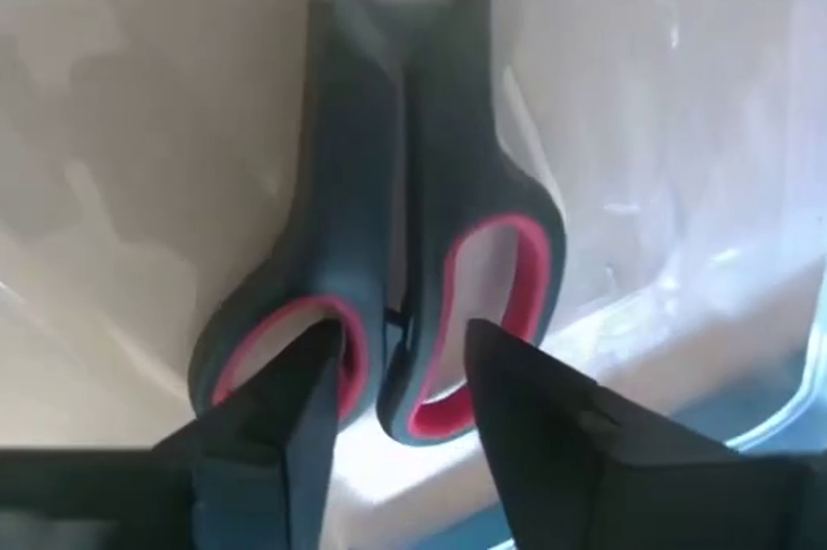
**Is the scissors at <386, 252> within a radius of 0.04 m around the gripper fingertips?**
yes

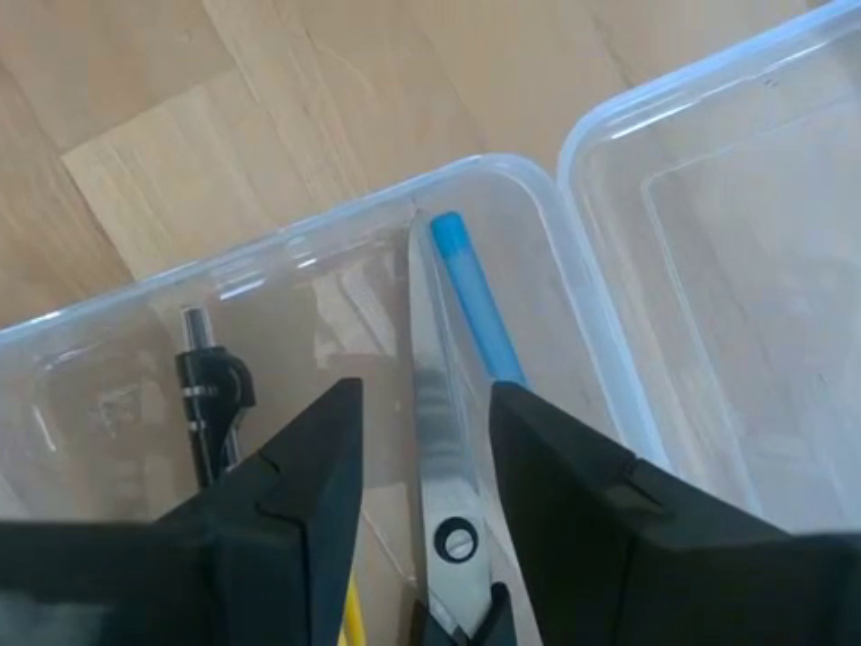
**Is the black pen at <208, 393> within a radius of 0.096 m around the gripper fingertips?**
yes

